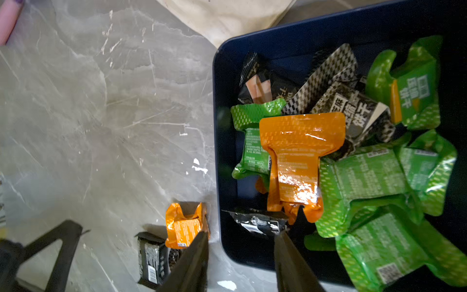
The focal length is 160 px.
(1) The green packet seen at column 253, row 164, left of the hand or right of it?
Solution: I'd say right.
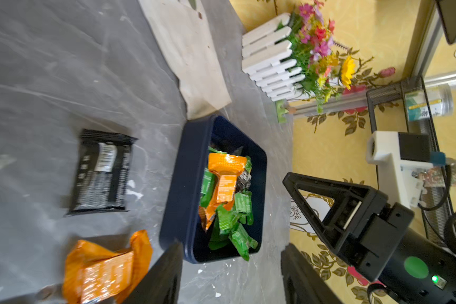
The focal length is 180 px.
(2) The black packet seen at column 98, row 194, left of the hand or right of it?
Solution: I'd say left.
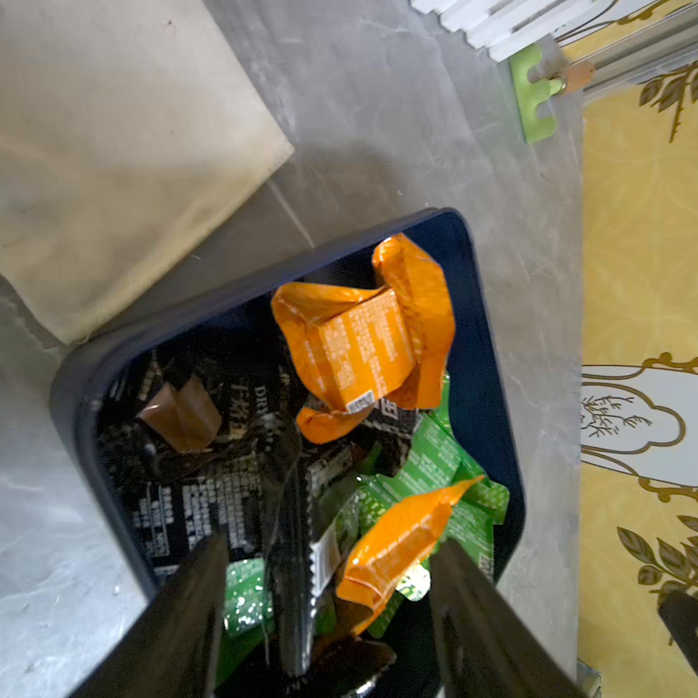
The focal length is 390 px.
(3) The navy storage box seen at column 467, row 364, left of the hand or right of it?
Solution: I'd say right.
